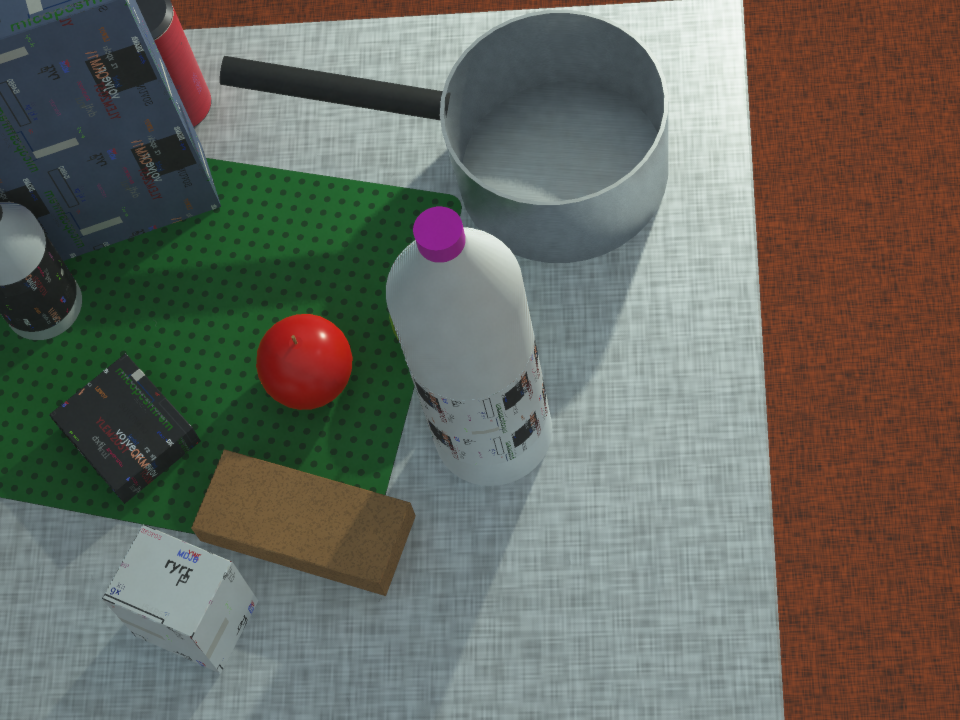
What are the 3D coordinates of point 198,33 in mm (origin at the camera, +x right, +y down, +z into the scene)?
(-234, -271, 1674)

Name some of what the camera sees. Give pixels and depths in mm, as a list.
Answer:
- box (125, 428): 1494 mm

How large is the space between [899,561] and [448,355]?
1.20 metres

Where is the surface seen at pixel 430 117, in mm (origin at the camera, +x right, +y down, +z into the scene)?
(-37, -182, 1514)

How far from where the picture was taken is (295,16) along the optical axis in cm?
275.4

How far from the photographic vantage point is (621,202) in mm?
1485

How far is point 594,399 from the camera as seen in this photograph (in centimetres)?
149.3

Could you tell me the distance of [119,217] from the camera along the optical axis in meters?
1.56

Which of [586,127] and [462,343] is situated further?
[586,127]

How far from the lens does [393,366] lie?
152.1cm

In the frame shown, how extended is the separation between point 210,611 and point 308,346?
0.21 metres

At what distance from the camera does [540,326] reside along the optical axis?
4.999ft

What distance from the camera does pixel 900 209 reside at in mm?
2525

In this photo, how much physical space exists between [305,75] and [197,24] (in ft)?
4.30

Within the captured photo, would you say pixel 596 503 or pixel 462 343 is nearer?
pixel 462 343

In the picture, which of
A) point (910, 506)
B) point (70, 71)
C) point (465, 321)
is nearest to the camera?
point (465, 321)

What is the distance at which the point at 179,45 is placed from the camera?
154.8 cm

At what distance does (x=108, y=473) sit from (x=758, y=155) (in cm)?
131.4
